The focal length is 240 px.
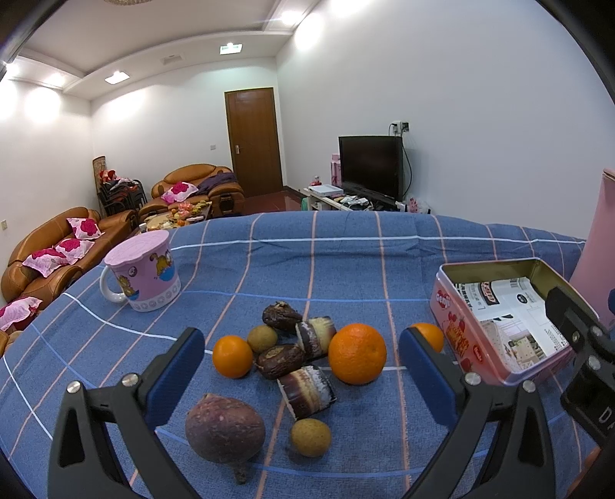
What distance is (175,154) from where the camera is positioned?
337.3 cm

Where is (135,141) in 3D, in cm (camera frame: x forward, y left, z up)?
(296.8, 289.7, 212.2)

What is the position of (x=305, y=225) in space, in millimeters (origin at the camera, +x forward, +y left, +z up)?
(328, -7, 53)

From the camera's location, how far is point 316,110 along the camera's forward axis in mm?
2477

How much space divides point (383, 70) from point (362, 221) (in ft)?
5.89

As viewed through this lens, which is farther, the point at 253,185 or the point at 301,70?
the point at 253,185

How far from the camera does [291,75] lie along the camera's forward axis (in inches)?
110.18

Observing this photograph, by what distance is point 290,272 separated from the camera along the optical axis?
0.30m

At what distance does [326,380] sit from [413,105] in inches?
67.02

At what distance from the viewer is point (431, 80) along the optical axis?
37.25 inches

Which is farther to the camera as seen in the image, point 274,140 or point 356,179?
point 274,140

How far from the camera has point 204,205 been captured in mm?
2149

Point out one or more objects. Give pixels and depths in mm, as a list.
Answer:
- large orange [356,353]: 154 mm

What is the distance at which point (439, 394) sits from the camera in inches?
2.46

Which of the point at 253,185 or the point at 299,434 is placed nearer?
the point at 299,434

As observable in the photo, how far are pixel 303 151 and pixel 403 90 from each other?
84.52 inches

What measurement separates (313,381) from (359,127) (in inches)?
86.25

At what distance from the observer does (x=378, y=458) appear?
0.351ft
